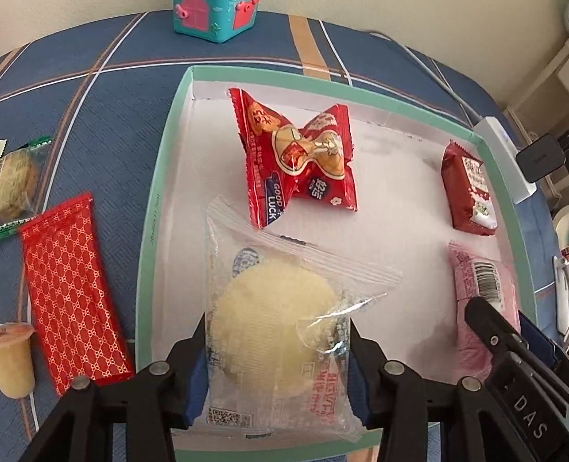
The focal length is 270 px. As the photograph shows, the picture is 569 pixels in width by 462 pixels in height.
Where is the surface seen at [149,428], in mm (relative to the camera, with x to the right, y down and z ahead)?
(-32, 47, 46)

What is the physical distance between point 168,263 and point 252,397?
83mm

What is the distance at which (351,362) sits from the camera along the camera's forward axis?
0.086 m

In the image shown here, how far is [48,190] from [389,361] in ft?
0.707

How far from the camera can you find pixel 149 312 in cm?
10.4

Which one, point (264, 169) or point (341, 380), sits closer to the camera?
point (341, 380)

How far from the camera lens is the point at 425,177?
0.209 metres

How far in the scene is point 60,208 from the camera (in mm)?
127

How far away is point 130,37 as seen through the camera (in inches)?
8.21

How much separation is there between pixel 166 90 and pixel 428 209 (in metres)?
0.229

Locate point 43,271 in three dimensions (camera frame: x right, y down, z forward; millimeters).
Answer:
(-138, 21, 109)

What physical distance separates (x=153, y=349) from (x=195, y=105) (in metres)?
0.165

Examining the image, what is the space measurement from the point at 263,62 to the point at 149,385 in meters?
0.254

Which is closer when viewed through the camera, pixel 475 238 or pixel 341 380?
pixel 341 380

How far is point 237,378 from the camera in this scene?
0.286ft

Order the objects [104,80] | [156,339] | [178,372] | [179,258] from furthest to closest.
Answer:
1. [104,80]
2. [179,258]
3. [156,339]
4. [178,372]

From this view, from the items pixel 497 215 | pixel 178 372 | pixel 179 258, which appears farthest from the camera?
pixel 497 215

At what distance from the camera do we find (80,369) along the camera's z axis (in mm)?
95

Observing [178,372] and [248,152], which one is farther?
[248,152]

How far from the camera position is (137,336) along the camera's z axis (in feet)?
0.308

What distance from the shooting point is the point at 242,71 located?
0.170m

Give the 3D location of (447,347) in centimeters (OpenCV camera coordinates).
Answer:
(11.8, 8.1, 15.5)

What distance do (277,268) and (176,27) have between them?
285 millimetres
